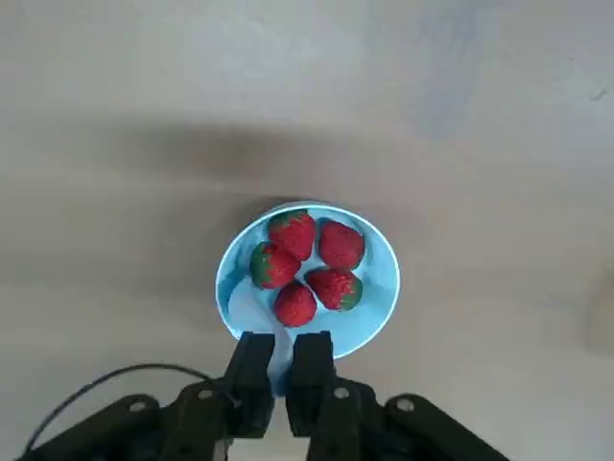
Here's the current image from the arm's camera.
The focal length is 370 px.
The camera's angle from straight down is 22 degrees.
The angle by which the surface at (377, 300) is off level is 64 degrees.
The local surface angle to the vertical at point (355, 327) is 27 degrees.
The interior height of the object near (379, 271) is 0.035 m.
